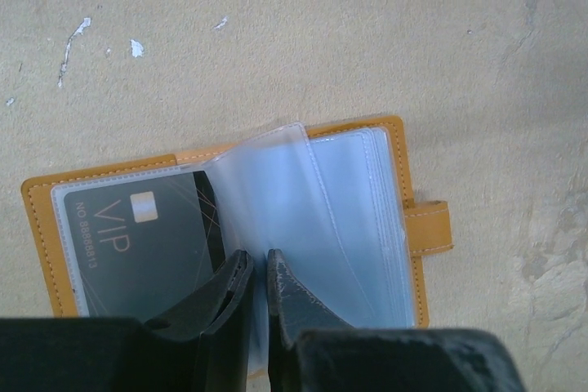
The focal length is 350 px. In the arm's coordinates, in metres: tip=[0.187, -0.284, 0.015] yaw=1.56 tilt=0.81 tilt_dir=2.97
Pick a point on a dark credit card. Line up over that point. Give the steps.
Dark credit card: at (146, 236)
Where the gripper would land: (257, 255)
Offset right in the picture ≈ -0.045 m
Offset up in the picture ≈ 0.011 m
Picture right, in the arm's axes = (cos(yaw), sin(yaw)) = (cos(1.56), sin(1.56)) = (0.011, 1.000)
Picture up, in the arm's axes = (-sin(yaw), cos(yaw)) = (-1.000, 0.011)
Move = offset right × picture right + offset up × picture up = -0.045 × (0.011, 1.000) + 0.011 × (-1.000, 0.011) = (-0.011, -0.045) m
Goal = tip + move = (0.187, -0.284) + (-0.011, -0.045) = (0.176, -0.329) m
Length of the move = √((-0.011)² + (-0.045)²) = 0.046 m
Lined up to begin with (within 0.02 m)? 0.046 ≥ 0.02, so no
